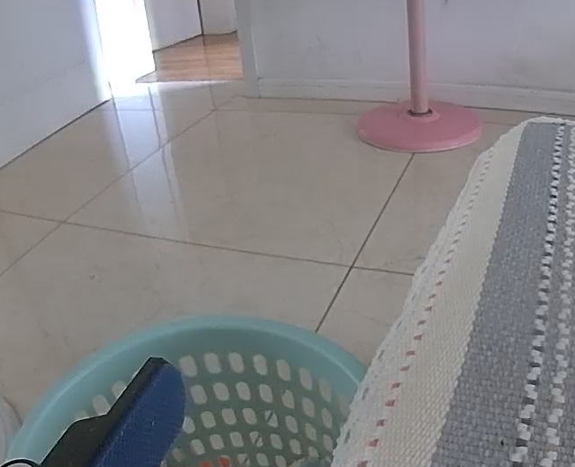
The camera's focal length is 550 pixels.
For this image, determine the depth of the glossy beige tiled floor seen at (139, 197). Use m. Answer in a sentence.

In camera coordinates, the glossy beige tiled floor seen at (139, 197) has a depth of 1.41 m.

Distance of the pale turquoise perforated plastic basket seen at (210, 392) from the lens, in m? Answer in a sentence.

The range from the camera to the pale turquoise perforated plastic basket seen at (210, 392) is 0.44 m.

Could you estimate how far pixel (65, 32) is from the camera, in m? Answer in a sentence.

From where the picture was taken, pixel (65, 32) is about 1.95 m away.

Find the distance between pixel (3, 150) and the camera. Use m. Tell me briefly.

Pixel (3, 150) appears at a camera distance of 1.78 m.

How far is pixel (184, 73) from me, looking through this camera, in m? Answer in a sentence.

From the viewpoint of this photo, pixel (184, 73) is 2.43 m away.

I'd like the distance from the camera to pixel (233, 236). Use m. Tell me briefly.

Pixel (233, 236) is at a depth of 1.17 m.

the depth at pixel (559, 37), in m? Tell me briefly.

The range from the camera to pixel (559, 37) is 1.39 m.

